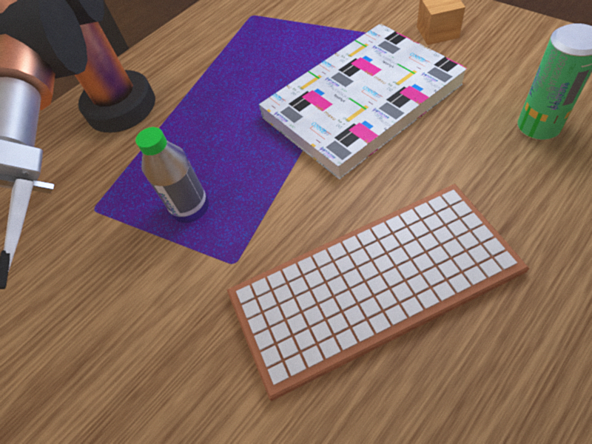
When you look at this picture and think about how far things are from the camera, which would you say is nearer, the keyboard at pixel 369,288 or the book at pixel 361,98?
The keyboard
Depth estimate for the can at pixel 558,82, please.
0.485 m
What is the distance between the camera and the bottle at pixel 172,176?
0.491 m
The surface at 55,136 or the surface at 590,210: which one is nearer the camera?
The surface at 590,210
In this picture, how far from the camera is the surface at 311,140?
0.577 m
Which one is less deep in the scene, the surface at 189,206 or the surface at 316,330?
The surface at 316,330
